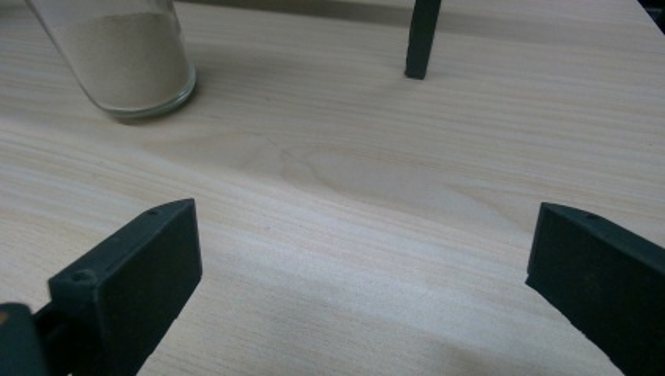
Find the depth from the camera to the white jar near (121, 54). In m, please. Approximately 0.223 metres.
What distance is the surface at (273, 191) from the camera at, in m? Approximately 0.216 metres.
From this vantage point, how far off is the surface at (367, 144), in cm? Approximately 24.5 centimetres.
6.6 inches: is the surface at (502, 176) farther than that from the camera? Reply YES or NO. YES.
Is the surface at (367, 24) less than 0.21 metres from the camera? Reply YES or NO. NO.
